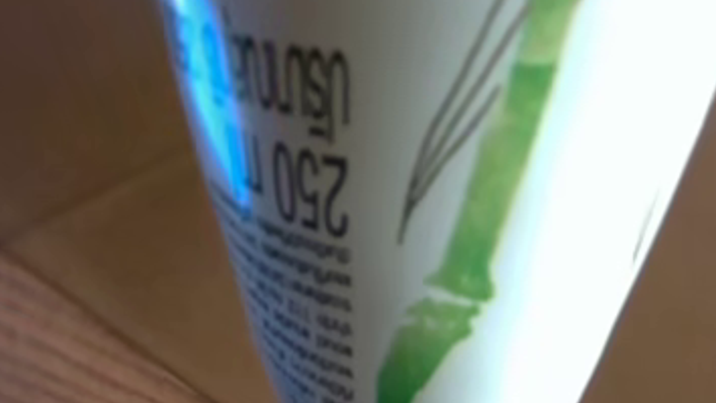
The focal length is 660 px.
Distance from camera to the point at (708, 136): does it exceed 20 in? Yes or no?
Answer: no
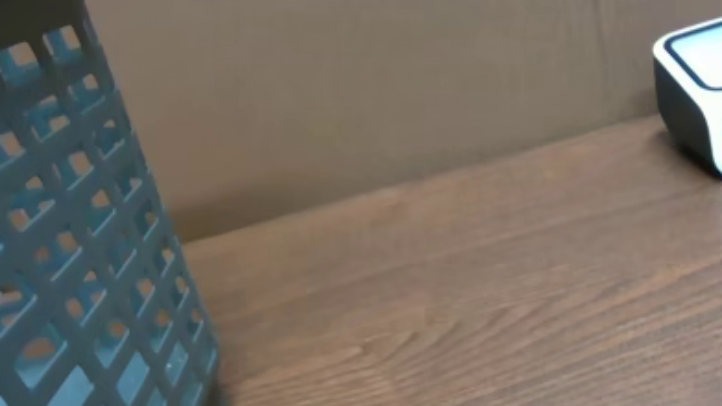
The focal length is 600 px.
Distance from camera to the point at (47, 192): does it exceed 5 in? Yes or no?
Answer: yes
